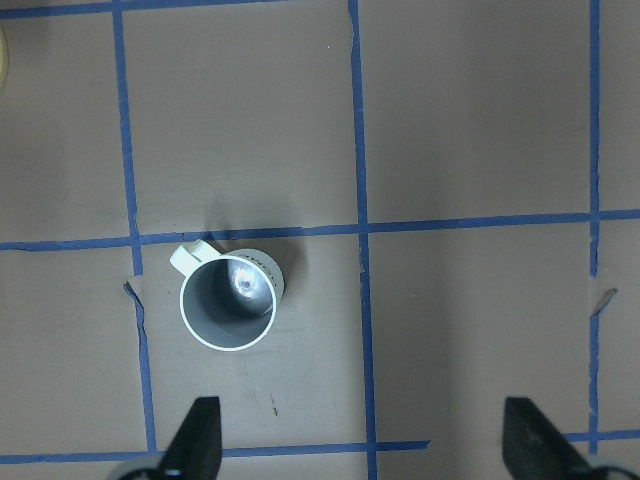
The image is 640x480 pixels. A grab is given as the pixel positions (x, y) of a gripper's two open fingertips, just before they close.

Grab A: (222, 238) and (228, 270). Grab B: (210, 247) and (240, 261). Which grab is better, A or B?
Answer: A

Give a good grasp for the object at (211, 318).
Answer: [[183, 278], [279, 269]]

